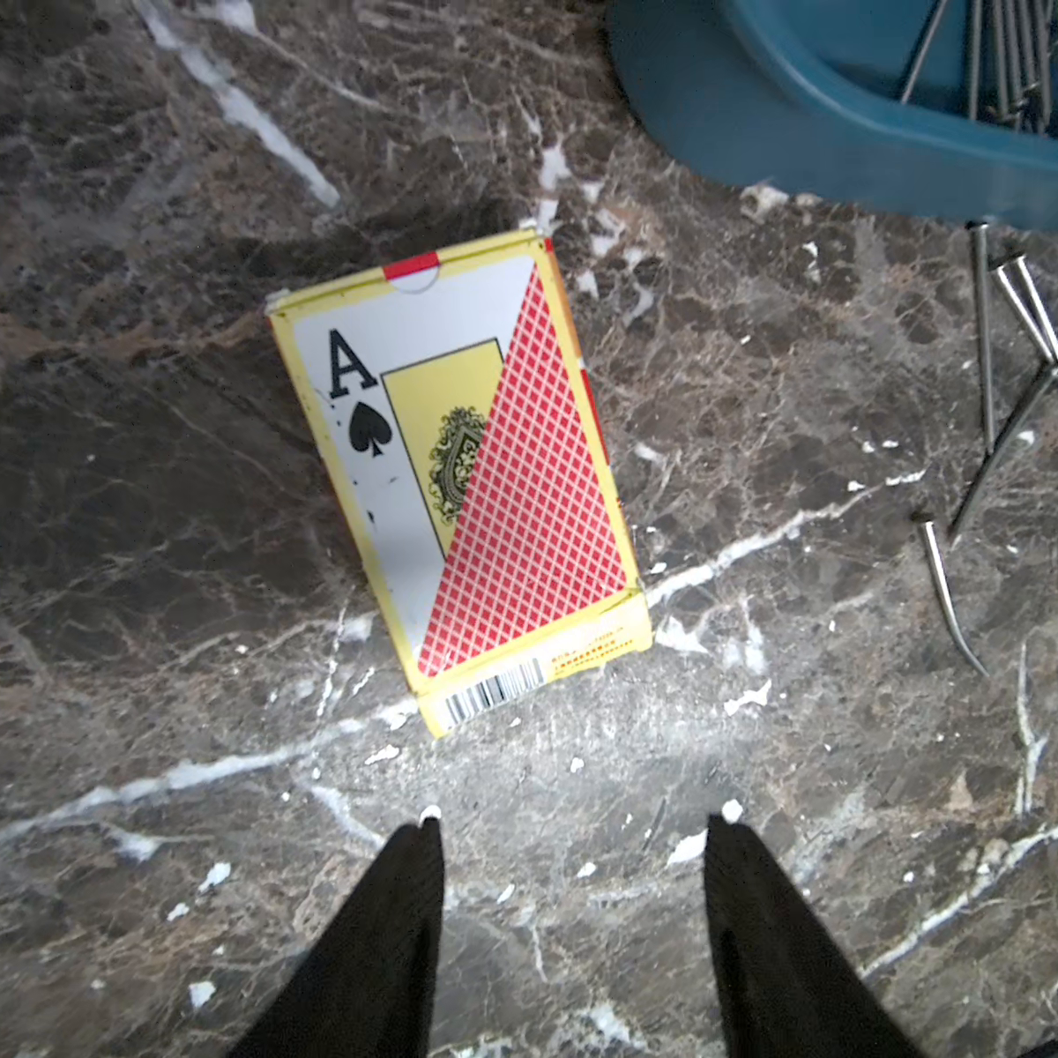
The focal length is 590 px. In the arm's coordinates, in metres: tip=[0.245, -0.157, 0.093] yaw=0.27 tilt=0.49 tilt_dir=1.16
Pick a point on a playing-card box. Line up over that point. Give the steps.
Playing-card box: at (429, 350)
Where the gripper would land: (500, 701)
Offset right in the image ≈ -0.016 m
Offset up in the image ≈ 0.082 m
Image right, in the arm's axes = (cos(yaw), sin(yaw)) = (cos(0.27), sin(0.27)) = (0.964, 0.267)
Image up, in the arm's axes = (-sin(yaw), cos(yaw)) = (-0.267, 0.964)
Move = offset right × image right + offset up × image up = -0.016 × (0.964, 0.267) + 0.082 × (-0.267, 0.964) = (-0.037, 0.075) m
Goal = tip + move = (0.245, -0.157) + (-0.037, 0.075) = (0.208, -0.082) m
Length of the move = √((-0.037)² + 0.075²) = 0.084 m
Already lined up (within 0.02 m)? 0.084 ≥ 0.02, so no
